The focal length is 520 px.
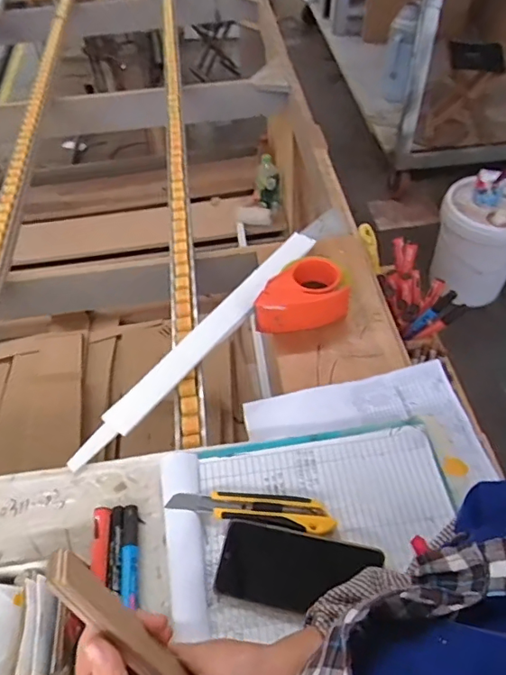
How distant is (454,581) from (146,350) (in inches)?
50.90

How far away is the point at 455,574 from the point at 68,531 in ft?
1.46

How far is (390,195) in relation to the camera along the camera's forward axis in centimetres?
222.8

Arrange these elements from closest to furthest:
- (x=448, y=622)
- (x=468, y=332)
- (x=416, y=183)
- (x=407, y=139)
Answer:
1. (x=448, y=622)
2. (x=468, y=332)
3. (x=407, y=139)
4. (x=416, y=183)

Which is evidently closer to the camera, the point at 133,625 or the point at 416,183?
the point at 133,625

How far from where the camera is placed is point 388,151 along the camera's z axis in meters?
2.08

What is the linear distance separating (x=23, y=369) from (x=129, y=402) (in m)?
0.93

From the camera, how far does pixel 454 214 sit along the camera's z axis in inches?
58.23

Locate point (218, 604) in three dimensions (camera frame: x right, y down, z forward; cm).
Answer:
(-3.5, 26.9, 52.3)

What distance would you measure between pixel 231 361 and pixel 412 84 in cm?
109.5

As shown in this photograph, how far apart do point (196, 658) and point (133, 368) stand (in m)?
1.14

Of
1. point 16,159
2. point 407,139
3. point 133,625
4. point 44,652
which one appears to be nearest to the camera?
point 133,625

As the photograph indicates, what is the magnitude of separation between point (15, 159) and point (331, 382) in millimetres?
866

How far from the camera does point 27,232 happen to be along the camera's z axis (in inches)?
67.65

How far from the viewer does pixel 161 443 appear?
4.144ft

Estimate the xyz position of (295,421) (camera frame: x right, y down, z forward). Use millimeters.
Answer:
(58, 116, 714)

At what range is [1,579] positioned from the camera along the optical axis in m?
0.52

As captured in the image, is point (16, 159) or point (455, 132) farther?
point (455, 132)

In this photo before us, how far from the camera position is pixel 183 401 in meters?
0.72

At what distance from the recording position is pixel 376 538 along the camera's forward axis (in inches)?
21.49

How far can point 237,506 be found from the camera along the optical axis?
1.859 ft

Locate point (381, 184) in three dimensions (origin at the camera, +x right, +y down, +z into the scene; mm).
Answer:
(540, -642, 2170)
